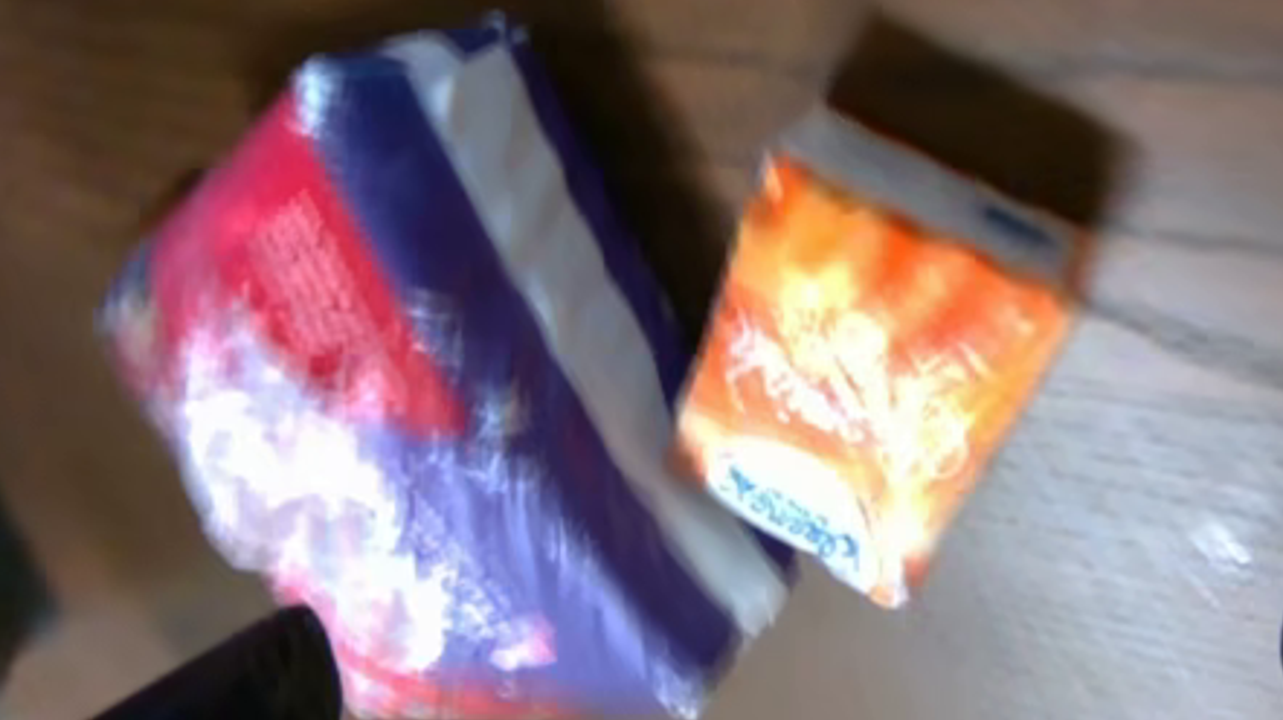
- how wide would u say the orange packet is
- Best guess: 4.8 centimetres.
- Depth of the orange packet from the viewer?
- About 13.5 centimetres from the camera.
- Looking at this picture, how long is the orange packet?
- It measures roughly 6.9 centimetres.
